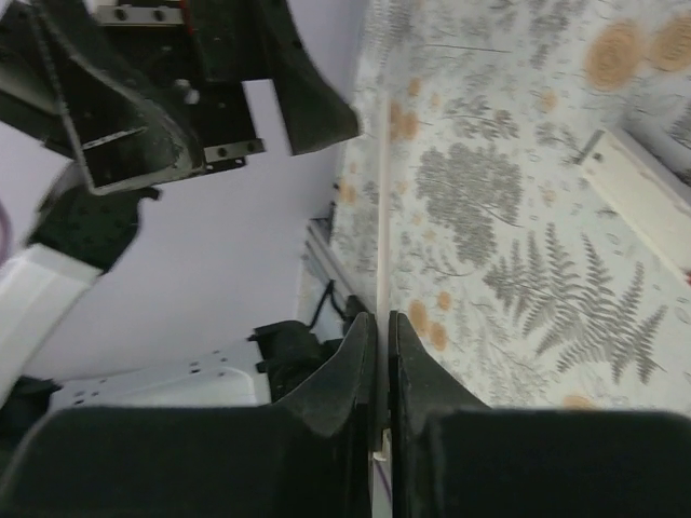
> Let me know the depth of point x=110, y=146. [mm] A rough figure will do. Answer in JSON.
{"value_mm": 236}
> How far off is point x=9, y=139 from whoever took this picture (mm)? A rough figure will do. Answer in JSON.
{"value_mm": 602}
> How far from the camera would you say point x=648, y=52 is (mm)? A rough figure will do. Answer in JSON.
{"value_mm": 248}
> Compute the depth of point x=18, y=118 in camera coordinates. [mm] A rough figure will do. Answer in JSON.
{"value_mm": 312}
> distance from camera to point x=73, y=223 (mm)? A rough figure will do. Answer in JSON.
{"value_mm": 341}
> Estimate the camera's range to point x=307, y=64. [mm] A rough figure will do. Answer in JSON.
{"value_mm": 269}
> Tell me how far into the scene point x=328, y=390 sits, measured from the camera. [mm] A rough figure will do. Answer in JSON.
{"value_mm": 84}
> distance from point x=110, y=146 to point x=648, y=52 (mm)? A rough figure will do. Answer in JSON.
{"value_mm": 290}
